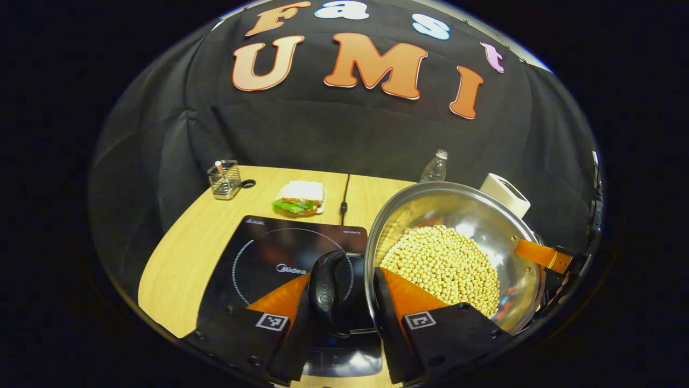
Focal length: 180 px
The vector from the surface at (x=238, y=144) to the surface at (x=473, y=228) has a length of 92.1 centimetres.
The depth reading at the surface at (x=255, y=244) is 28.2 centimetres.
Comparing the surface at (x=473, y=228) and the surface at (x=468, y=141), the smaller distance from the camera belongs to the surface at (x=473, y=228).
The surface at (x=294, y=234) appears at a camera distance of 32.6 centimetres.
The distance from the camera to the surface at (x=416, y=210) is 22.9 centimetres.
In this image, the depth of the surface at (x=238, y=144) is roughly 67.9 centimetres.
